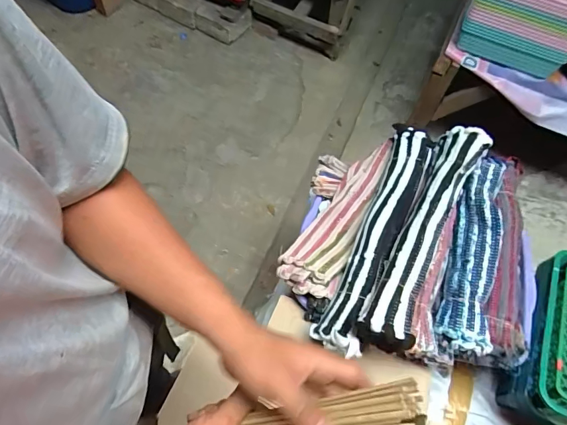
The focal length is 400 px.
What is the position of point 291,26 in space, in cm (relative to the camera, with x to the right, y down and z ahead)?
(3.4, -82.5, 175.6)

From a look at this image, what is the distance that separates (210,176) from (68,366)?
3.972 feet

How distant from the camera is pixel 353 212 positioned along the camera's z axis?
0.755 m

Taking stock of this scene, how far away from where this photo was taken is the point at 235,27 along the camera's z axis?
1701 millimetres

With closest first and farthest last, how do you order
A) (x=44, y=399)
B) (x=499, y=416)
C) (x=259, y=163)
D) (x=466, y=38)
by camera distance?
(x=44, y=399) → (x=499, y=416) → (x=466, y=38) → (x=259, y=163)

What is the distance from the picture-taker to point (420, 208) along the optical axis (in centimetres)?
65.4

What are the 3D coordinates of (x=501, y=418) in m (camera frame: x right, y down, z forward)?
(0.428, 0.405, 0.778)

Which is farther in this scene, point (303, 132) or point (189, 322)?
point (303, 132)

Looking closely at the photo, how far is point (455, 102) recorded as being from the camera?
4.734ft

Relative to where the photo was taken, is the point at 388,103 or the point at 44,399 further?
the point at 388,103

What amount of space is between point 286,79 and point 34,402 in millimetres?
1666

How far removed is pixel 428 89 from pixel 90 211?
4.535ft

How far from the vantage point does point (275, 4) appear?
1.681m

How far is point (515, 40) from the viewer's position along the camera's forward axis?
1223 millimetres

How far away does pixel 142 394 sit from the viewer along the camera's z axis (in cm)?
45.3

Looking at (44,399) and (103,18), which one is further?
(103,18)

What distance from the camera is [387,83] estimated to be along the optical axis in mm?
1781

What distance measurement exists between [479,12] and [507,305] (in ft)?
3.163

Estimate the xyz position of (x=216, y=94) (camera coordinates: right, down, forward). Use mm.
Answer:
(-270, -477, 1604)

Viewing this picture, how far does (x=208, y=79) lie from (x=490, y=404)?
57.81 inches

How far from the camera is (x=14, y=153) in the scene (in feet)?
0.745

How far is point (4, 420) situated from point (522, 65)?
1.512m

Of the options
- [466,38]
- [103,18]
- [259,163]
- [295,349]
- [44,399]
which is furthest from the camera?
[103,18]
